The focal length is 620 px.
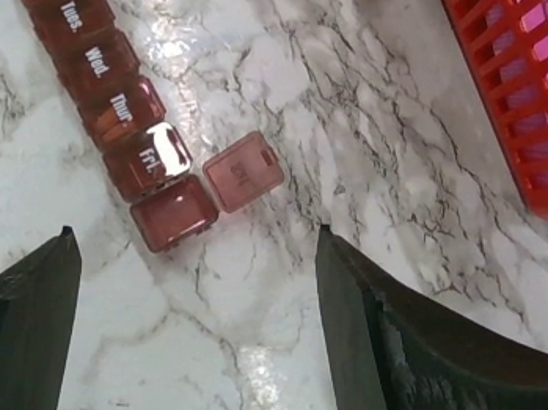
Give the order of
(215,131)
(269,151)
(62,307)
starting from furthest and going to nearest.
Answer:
(215,131), (269,151), (62,307)

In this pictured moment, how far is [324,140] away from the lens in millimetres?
341

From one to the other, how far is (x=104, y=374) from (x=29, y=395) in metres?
0.20

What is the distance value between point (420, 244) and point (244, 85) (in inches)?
5.05

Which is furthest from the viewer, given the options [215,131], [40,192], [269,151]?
[215,131]

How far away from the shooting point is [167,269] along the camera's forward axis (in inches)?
12.44

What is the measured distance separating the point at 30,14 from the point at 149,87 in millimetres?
73

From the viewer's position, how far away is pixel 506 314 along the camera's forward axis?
0.34 metres

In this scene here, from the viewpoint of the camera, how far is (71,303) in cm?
14.3

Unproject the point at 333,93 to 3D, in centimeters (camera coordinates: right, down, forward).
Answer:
(3.3, -6.3, 34.7)

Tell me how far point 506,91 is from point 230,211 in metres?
0.16

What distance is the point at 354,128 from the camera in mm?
345

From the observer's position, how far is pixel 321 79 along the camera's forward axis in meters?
0.35

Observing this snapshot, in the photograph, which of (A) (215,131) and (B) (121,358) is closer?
(B) (121,358)

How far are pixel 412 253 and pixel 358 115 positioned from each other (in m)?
0.08

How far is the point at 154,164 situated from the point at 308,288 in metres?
0.10

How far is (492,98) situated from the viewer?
0.34m

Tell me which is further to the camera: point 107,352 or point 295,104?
point 295,104

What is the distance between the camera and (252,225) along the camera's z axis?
1.073ft

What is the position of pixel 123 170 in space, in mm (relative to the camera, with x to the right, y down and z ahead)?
(-74, -17, 296)

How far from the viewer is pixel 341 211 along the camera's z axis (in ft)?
1.10

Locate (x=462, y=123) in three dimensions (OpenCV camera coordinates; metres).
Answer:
(0.106, -0.047, 0.356)
